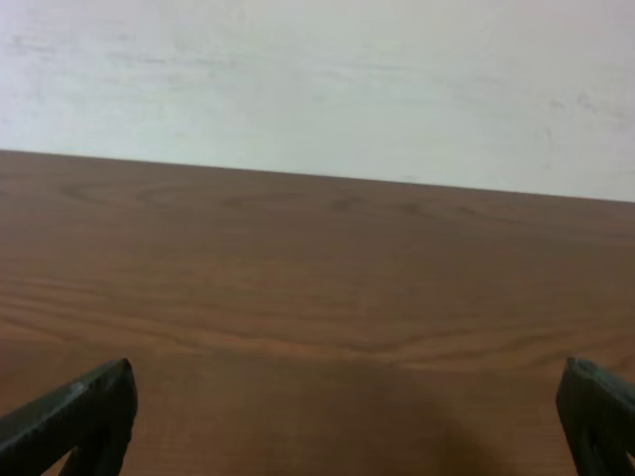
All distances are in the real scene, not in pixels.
The distance from point (617, 118) to point (543, 385) is 429 mm.
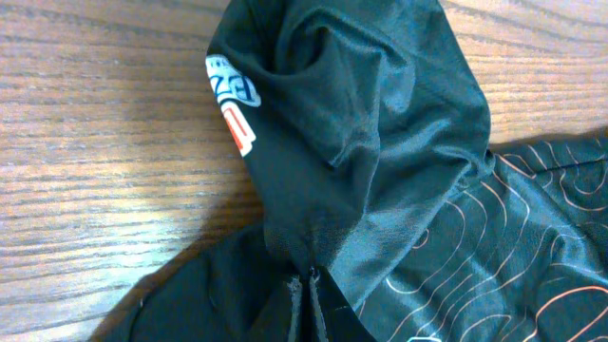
The distance from point (116, 164) to point (72, 190) is 21 mm.
